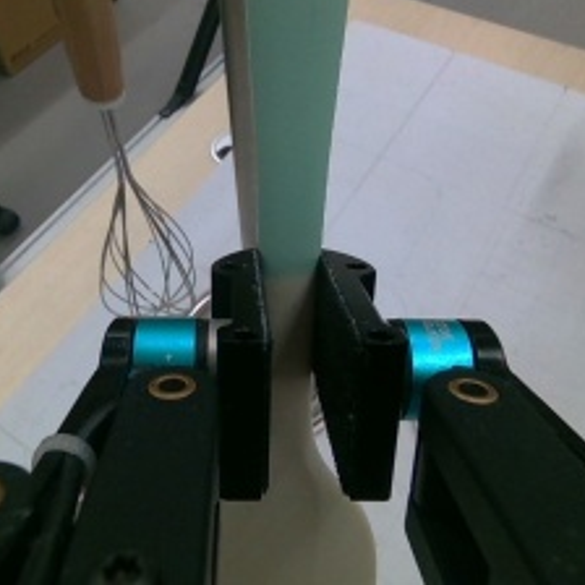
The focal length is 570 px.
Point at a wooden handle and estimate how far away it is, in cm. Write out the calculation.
Pixel: (92, 30)
Edge pixels: (64, 35), (113, 24)
Size in pixels = √((113 - 64)² + (35 - 24)²) = 50 px
Real size ≈ 1.6 cm
Distance from the camera = focal length · real size / size in pixels = 570 · 1.6 / 50 = 18.2 cm
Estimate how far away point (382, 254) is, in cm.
49.5
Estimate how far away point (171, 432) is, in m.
0.06
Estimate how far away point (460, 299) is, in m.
0.47
